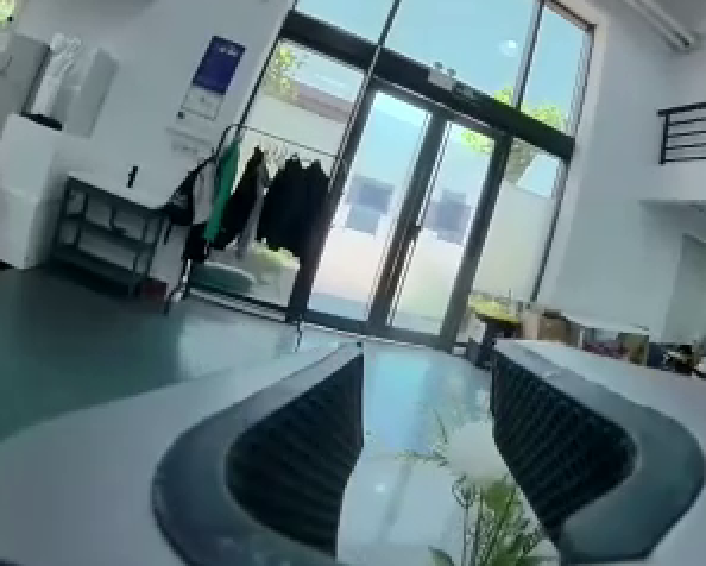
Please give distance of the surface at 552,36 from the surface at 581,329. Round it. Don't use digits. Three hundred fifty-two centimetres.
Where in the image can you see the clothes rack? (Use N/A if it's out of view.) 255,210
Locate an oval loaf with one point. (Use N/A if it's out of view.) N/A
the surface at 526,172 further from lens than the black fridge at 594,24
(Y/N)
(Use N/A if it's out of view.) N/A
